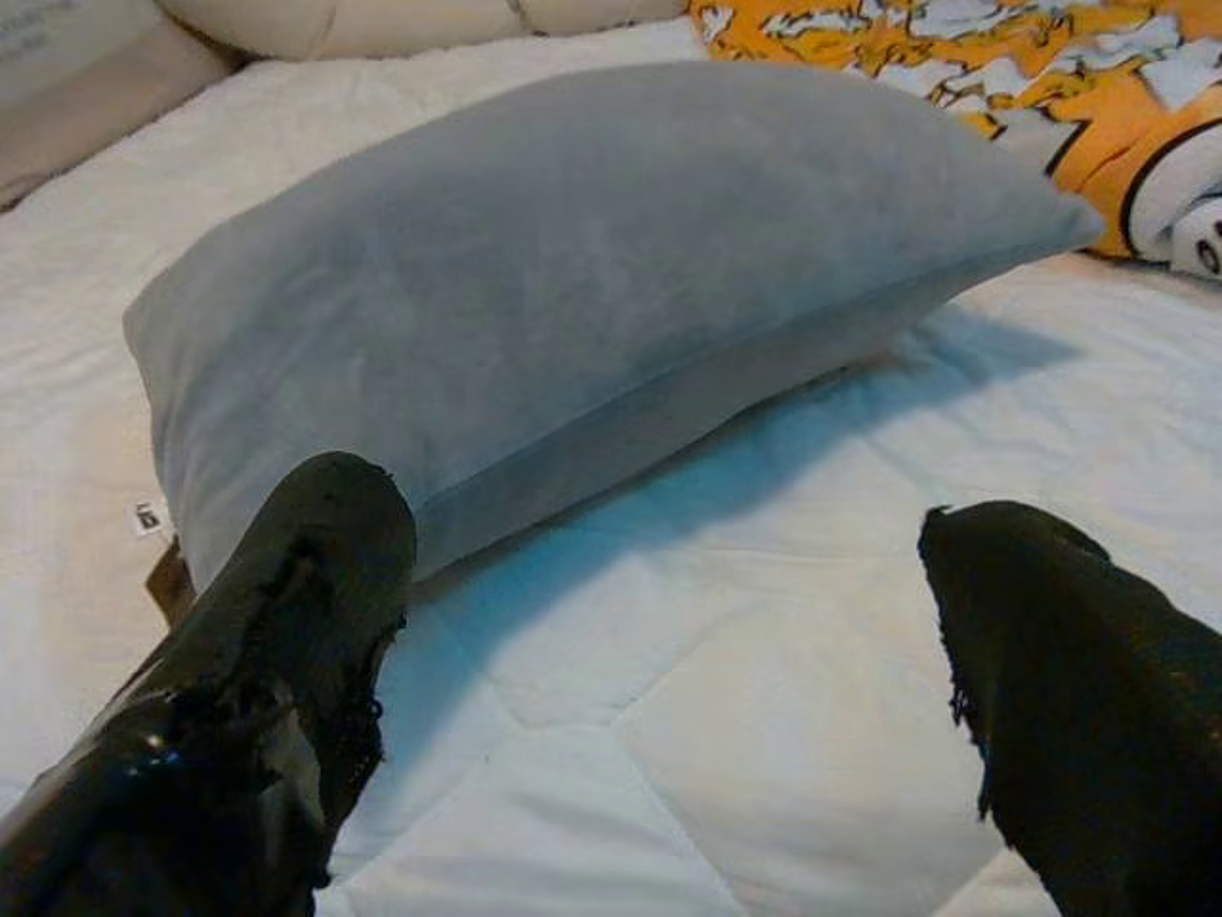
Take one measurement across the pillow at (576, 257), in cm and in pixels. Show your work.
Actual size ~ 15.9 cm
Edge pixels: (500, 99), (670, 451)
Size in pixels = sqrt((670 - 500)**2 + (451 - 99)**2) = 391 px
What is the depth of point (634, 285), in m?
0.267
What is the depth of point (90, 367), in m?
0.511
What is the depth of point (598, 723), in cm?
28.6
